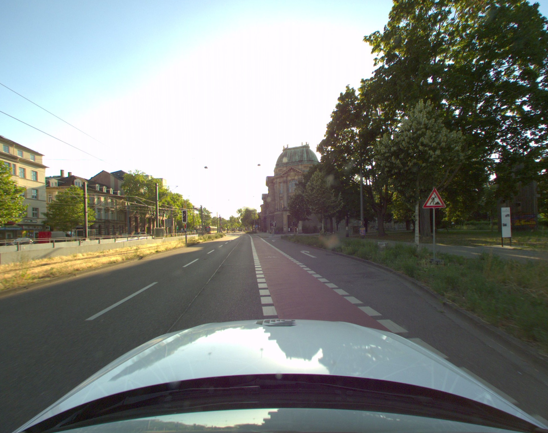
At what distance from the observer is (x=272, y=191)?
8005 centimetres

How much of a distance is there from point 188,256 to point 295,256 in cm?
626

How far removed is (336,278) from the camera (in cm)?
727

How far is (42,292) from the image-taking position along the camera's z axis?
5776 mm

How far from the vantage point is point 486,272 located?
19.7ft

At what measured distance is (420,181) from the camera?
10.9 m

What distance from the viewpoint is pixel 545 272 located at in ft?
17.5

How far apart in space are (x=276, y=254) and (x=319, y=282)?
7727 millimetres

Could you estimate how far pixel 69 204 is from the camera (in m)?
43.2

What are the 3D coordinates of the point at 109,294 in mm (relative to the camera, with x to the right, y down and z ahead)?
(-3896, 1834, 5557)

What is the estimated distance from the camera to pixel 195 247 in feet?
69.3

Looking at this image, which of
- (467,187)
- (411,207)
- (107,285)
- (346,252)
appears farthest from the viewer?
(467,187)

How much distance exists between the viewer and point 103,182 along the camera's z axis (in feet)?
258

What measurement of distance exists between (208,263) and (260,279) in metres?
4.57

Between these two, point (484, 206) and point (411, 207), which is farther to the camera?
point (484, 206)

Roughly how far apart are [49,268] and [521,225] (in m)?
41.7

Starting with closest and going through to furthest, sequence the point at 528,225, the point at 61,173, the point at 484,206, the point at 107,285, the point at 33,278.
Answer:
1. the point at 107,285
2. the point at 33,278
3. the point at 528,225
4. the point at 484,206
5. the point at 61,173

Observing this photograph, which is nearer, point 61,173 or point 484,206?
point 484,206

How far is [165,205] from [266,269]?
258ft

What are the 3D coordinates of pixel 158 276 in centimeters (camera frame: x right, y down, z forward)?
(-380, 195, 775)

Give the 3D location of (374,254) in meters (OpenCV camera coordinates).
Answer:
(4.39, 1.65, 10.42)

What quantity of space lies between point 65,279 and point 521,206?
40710mm
